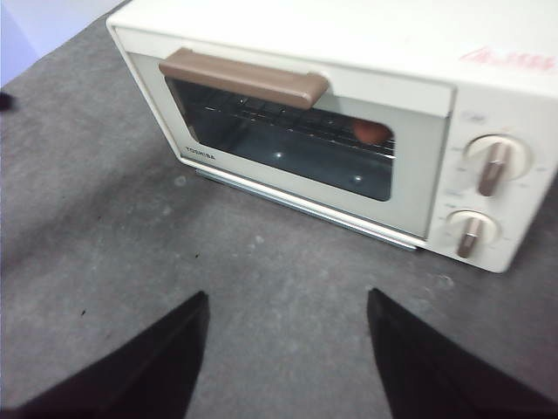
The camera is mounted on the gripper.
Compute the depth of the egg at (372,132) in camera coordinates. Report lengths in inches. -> ~12.8 in
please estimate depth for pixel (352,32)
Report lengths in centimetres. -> ~26.1 cm
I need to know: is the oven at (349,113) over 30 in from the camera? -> nope
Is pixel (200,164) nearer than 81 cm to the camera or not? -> yep
